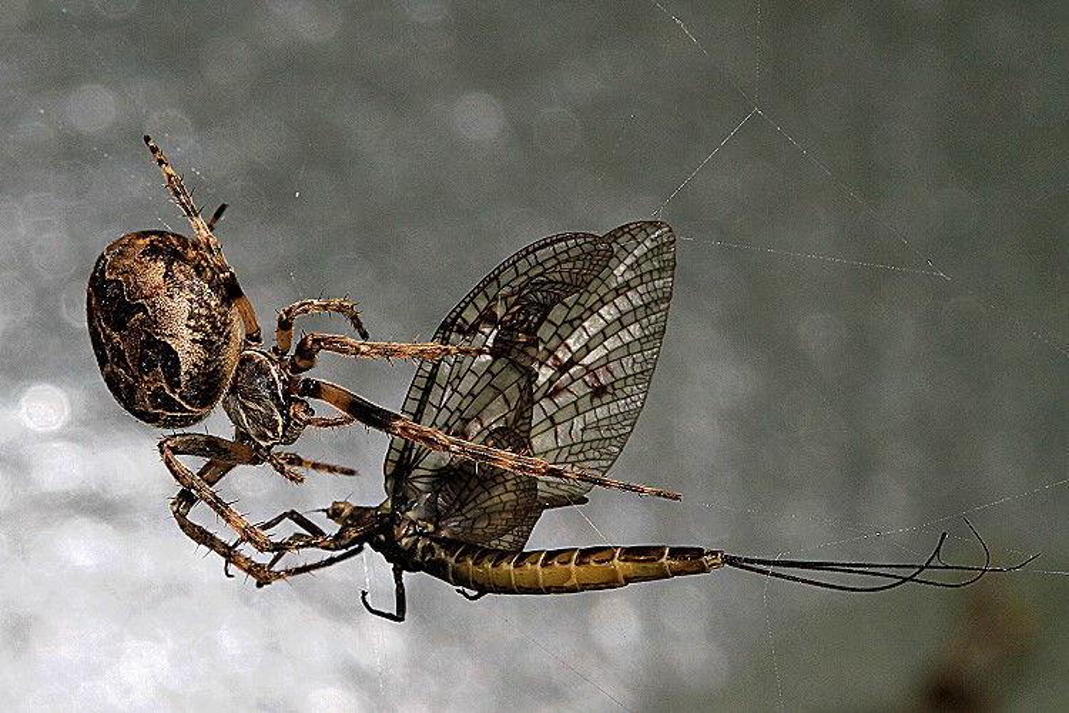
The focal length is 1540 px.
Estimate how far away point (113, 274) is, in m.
0.072
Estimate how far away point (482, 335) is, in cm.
7.4
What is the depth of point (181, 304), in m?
0.072
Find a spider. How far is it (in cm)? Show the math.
Pixel: (228, 362)
Edges: (87, 290), (677, 495)
Size in pixels = √((677 − 87)² + (495 − 290)²) = 625 px
Real size ≈ 3.0 cm
Distance from the camera = focal length × real size / size in pixels = 1540 × 3.0 / 625 = 7.4 cm
